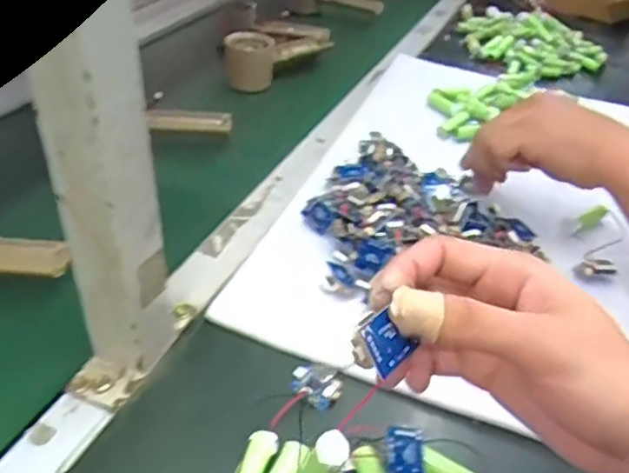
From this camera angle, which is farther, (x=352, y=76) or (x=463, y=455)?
(x=352, y=76)

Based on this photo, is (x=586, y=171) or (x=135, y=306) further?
(x=586, y=171)

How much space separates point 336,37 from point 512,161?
0.583m

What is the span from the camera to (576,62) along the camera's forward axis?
88.6cm

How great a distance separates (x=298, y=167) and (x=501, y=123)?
21.2cm

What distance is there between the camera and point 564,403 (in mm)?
232

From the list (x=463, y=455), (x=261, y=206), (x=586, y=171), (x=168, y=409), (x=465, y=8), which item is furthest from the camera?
(x=465, y=8)

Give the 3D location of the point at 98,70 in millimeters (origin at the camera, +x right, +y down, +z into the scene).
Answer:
(-100, -77, 287)

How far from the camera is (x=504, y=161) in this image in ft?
1.669

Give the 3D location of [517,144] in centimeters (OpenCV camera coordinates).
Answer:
(16.2, -7.3, 49.6)

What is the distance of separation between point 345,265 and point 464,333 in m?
0.253

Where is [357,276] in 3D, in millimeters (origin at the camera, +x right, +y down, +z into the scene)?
(33, 30, 471)

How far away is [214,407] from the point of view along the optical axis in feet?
1.434

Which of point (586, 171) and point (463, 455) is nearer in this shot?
point (463, 455)

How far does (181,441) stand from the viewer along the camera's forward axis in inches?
17.00

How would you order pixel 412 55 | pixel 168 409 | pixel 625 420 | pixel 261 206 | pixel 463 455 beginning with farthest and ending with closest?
pixel 412 55
pixel 261 206
pixel 168 409
pixel 463 455
pixel 625 420

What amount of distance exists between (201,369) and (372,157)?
255 millimetres

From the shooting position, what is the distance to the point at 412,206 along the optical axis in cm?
51.1

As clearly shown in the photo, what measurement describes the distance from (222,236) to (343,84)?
1.881 ft

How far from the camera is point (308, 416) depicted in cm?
41.6

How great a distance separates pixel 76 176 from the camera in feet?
1.051

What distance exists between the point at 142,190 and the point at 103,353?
0.117m

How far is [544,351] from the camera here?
0.228 metres
